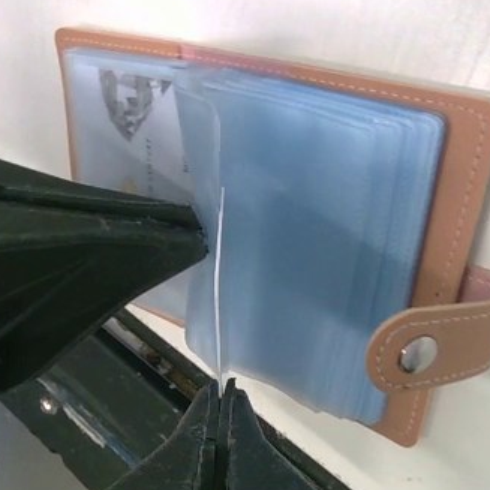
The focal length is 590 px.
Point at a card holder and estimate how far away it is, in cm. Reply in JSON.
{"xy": [352, 177], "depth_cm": 15.1}
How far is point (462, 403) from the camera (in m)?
0.168
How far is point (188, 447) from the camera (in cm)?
10.3
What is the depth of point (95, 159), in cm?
21.3
